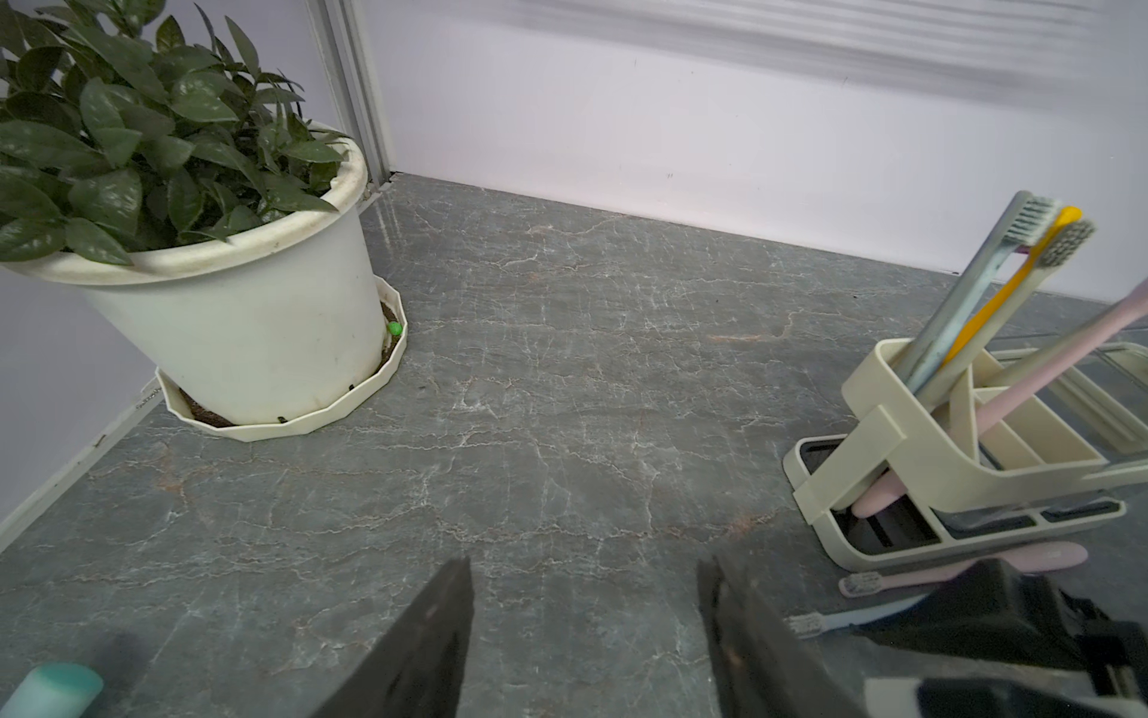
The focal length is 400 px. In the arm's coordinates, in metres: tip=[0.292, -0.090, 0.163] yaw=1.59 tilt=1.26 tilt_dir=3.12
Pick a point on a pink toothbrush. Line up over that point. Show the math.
Pink toothbrush: pixel (887, 489)
Going straight down, the gripper lands at: (542, 690)
Gap right in the picture ≈ 0.189 m
Gap up in the picture ≈ 0.080 m
Picture right, in the arm's axes = (cos(yaw), sin(yaw)) = (cos(1.59), sin(1.59)) = (-0.019, 1.000)
Picture up, in the arm's axes = (-sin(yaw), cos(yaw)) = (-1.000, -0.019)
Move = gap right × picture right + gap up × picture up = 0.189 × (-0.019, 1.000) + 0.080 × (-1.000, -0.019) = (-0.084, 0.187) m
New position = tip + move = (0.292, -0.090) + (-0.084, 0.187) = (0.208, 0.097) m
Distance to move = √((-0.084)² + 0.187²) = 0.205 m
Lined up before the move (within 0.02 m)? 0.205 ≥ 0.02, so no
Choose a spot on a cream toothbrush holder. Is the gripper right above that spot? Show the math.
Cream toothbrush holder: pixel (927, 462)
Going straight down, the gripper lands at: (542, 690)
Gap right in the picture ≈ 0.175 m
Gap up in the picture ≈ 0.071 m
Picture right, in the arm's axes = (cos(yaw), sin(yaw)) = (cos(1.59), sin(1.59)) = (-0.019, 1.000)
Picture up, in the arm's axes = (-sin(yaw), cos(yaw)) = (-1.000, -0.019)
Move = gap right × picture right + gap up × picture up = 0.175 × (-0.019, 1.000) + 0.071 × (-1.000, -0.019) = (-0.074, 0.174) m
New position = tip + move = (0.292, -0.090) + (-0.074, 0.174) = (0.218, 0.084) m
Distance to move = √((-0.074)² + 0.174²) = 0.189 m
Lined up (within 0.02 m)? 0.189 ≥ 0.02, so no
